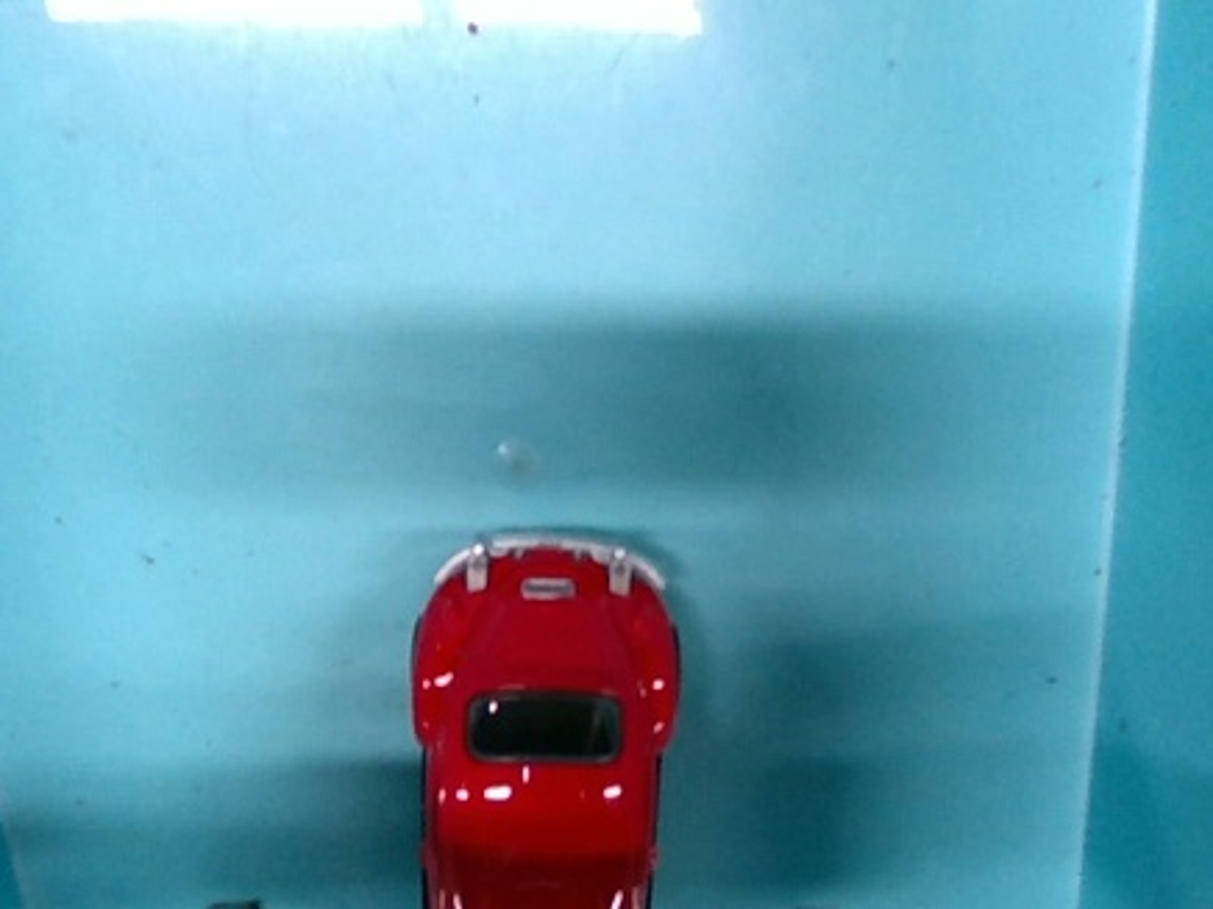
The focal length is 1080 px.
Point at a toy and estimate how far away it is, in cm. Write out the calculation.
Position in the image: (541, 810)
Endpoints: (424, 810), (657, 810)
Apparent span = 657 - 424 = 233 px
Real span ~ 3.8 cm
Depth = focal length * real span / apparent span = 1080 * 3.8 / 233 = 17.6 cm
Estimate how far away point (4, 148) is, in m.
0.17
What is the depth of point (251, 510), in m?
0.20
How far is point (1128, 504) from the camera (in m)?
0.20
